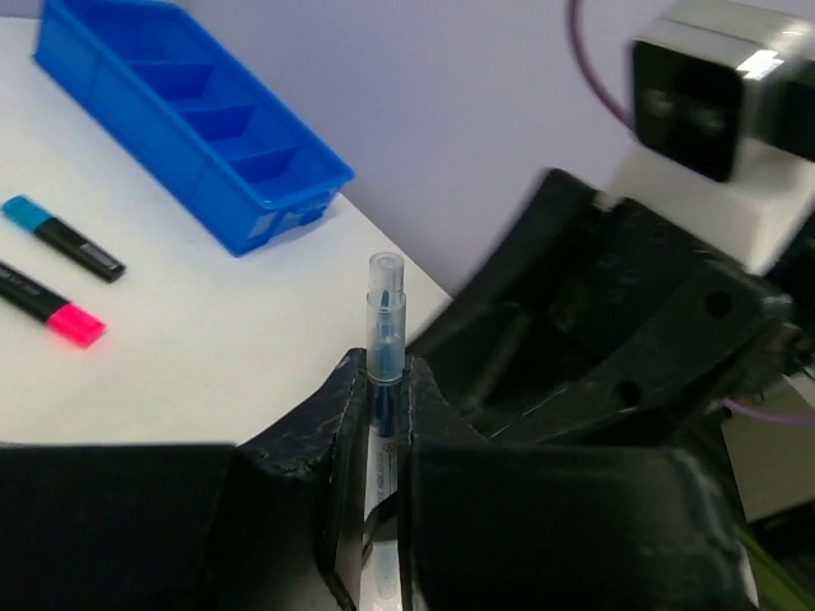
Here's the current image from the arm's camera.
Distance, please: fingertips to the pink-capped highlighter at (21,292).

0.377 m, roughly.

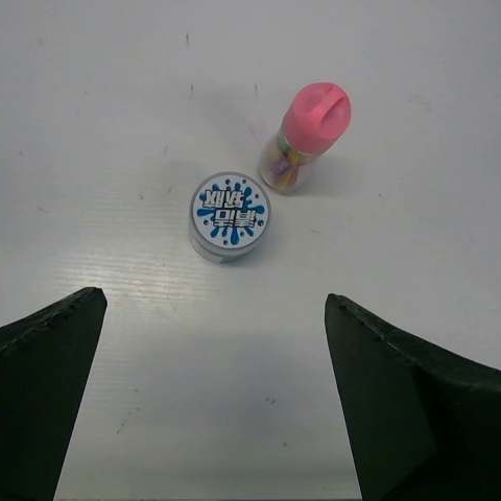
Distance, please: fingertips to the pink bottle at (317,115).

0.172 m, roughly.

